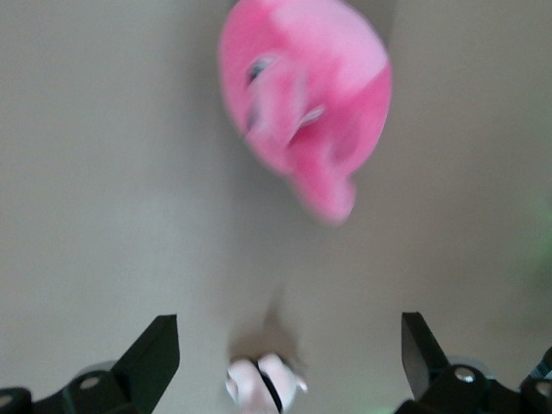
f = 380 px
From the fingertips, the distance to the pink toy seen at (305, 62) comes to 184 millimeters.
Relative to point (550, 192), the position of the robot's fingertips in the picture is lower.
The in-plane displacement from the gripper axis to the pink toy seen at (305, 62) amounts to 5 millimeters right and 132 millimeters up.
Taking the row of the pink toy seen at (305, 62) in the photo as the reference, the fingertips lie below it.
